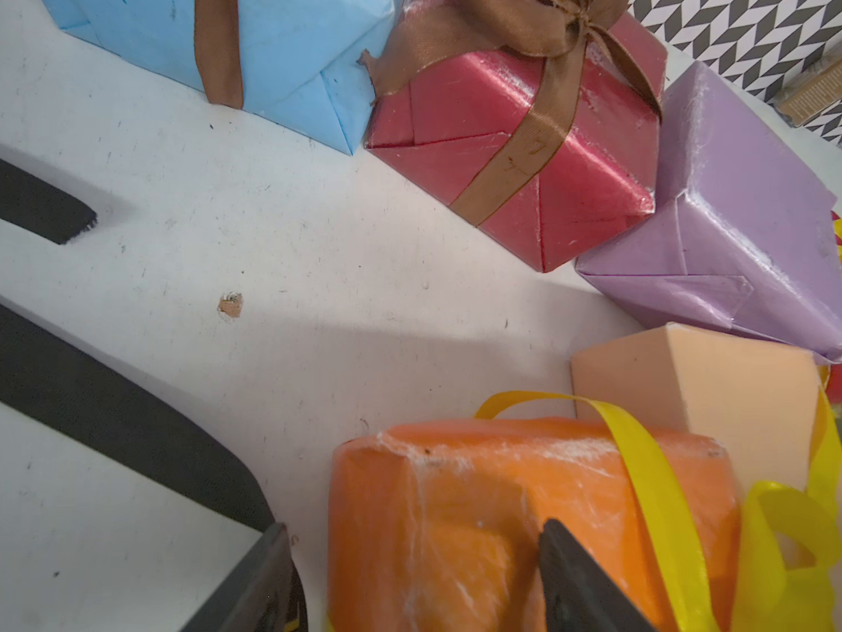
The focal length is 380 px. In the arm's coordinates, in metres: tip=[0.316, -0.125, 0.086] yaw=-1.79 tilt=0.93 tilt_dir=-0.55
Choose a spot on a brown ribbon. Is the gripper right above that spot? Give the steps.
Brown ribbon: at (526, 19)
Going straight down, the gripper lands at: (387, 524)
Error right in the picture ≈ 0.049 m
Error up in the picture ≈ 0.168 m
Picture right, in the arm's axes = (cos(yaw), sin(yaw)) = (cos(-1.79), sin(-1.79)) = (-0.217, -0.976)
Picture up, in the arm's axes = (-sin(yaw), cos(yaw)) = (0.976, -0.217)
Move = error right * picture right + error up * picture up = 0.049 * (-0.217, -0.976) + 0.168 * (0.976, -0.217) = (0.153, -0.084) m
Goal = tip + move = (0.316, -0.125) + (0.153, -0.084) = (0.469, -0.209) m
Length of the move = sqrt(0.153^2 + (-0.084)^2) = 0.175 m
Lined up (within 0.02 m)? 0.175 >= 0.02, so no
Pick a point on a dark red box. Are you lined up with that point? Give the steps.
Dark red box: at (602, 178)
Going straight down, the gripper lands at: (387, 524)
Error right in the picture ≈ 0.103 m
Error up in the picture ≈ 0.127 m
Picture right, in the arm's axes = (cos(yaw), sin(yaw)) = (cos(-1.79), sin(-1.79)) = (-0.217, -0.976)
Picture up, in the arm's axes = (-sin(yaw), cos(yaw)) = (0.976, -0.217)
Move = error right * picture right + error up * picture up = 0.103 * (-0.217, -0.976) + 0.127 * (0.976, -0.217) = (0.102, -0.128) m
Goal = tip + move = (0.316, -0.125) + (0.102, -0.128) = (0.418, -0.253) m
Length of the move = sqrt(0.102^2 + (-0.128)^2) = 0.164 m
Lined up (within 0.02 m)? 0.164 >= 0.02, so no
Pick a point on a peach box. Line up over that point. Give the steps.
Peach box: at (701, 384)
Going straight down, the gripper lands at: (387, 524)
Error right in the picture ≈ 0.161 m
Error up in the picture ≈ 0.047 m
Picture right, in the arm's axes = (cos(yaw), sin(yaw)) = (cos(-1.79), sin(-1.79)) = (-0.217, -0.976)
Picture up, in the arm's axes = (-sin(yaw), cos(yaw)) = (0.976, -0.217)
Move = error right * picture right + error up * picture up = 0.161 * (-0.217, -0.976) + 0.047 * (0.976, -0.217) = (0.011, -0.167) m
Goal = tip + move = (0.316, -0.125) + (0.011, -0.167) = (0.327, -0.292) m
Length of the move = sqrt(0.011^2 + (-0.167)^2) = 0.167 m
Lined up already (within 0.02 m)? 0.167 >= 0.02, so no
